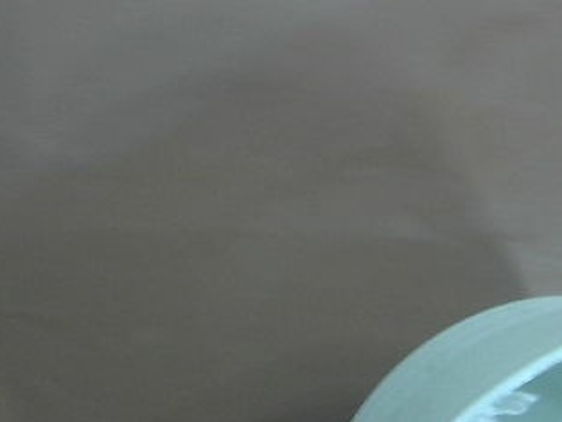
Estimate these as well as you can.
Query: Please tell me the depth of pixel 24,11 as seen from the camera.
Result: The camera is 18 centimeters from pixel 24,11.
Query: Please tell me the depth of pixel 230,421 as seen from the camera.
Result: The camera is 21 centimeters from pixel 230,421.
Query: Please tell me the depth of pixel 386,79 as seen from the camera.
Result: The camera is 20 centimeters from pixel 386,79.
